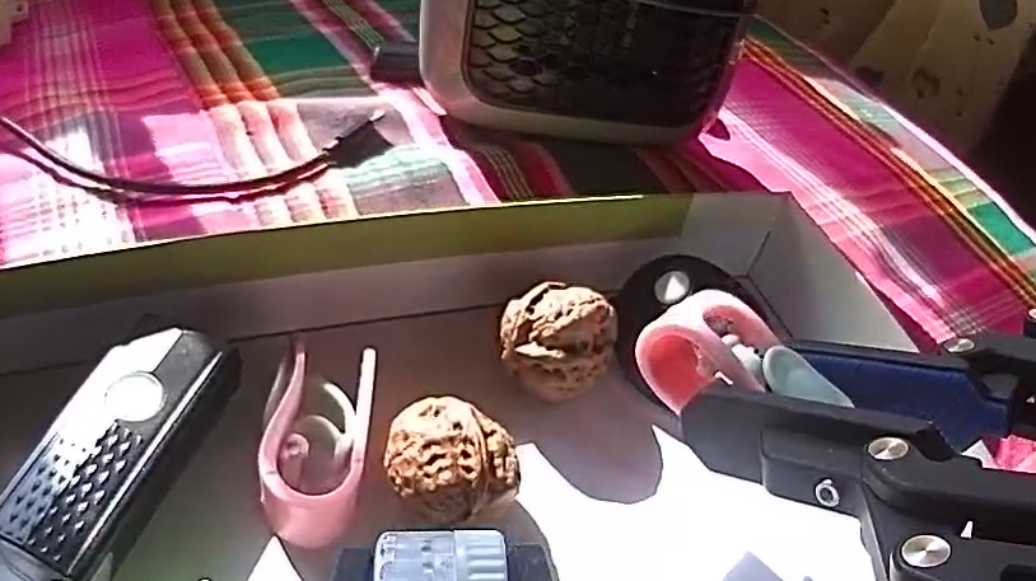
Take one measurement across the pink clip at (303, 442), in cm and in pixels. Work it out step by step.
Real size: about 2.1 cm
Edges: (262, 436), (364, 453)
Size in pixels = sqrt((364 - 262)^2 + (453 - 436)^2) = 103 px
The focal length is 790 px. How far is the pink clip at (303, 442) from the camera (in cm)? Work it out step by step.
Depth = focal length * real size / size in pixels = 790 * 2.1 / 103 = 16.1 cm
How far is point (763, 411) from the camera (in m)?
0.132
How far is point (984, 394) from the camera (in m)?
0.123
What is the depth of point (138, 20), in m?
0.319
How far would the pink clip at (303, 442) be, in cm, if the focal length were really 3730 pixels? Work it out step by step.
Depth = focal length * real size / size in pixels = 3730 * 2.1 / 103 = 76.0 cm
